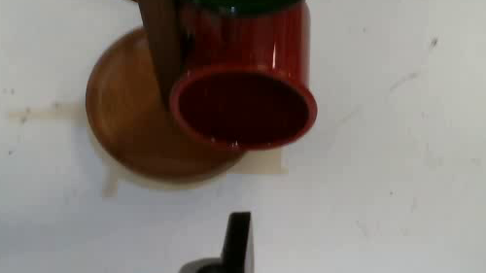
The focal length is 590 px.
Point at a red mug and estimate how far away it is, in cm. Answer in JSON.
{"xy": [241, 97], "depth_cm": 44.8}
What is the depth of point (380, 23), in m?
0.53
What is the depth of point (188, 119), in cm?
41.3
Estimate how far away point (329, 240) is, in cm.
44.4
